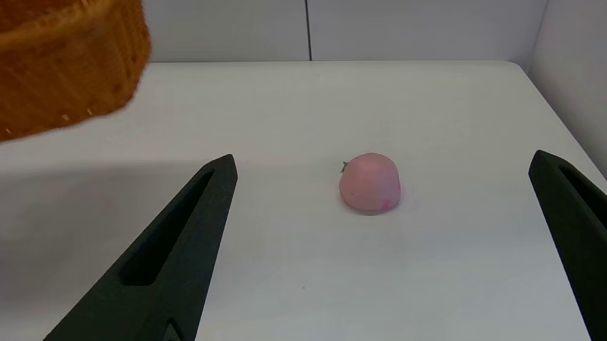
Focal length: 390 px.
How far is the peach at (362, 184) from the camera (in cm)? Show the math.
Actual span ≈ 6.3 cm
Edges: (339, 189), (399, 178)
Apparent span = √((399 - 339)² + (189 - 178)²) = 61 px
Distance = focal length · actual span / apparent span = 390 · 6.3 / 61 = 40.3 cm
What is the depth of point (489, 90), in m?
0.630
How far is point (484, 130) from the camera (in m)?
0.533
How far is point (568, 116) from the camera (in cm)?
58.4
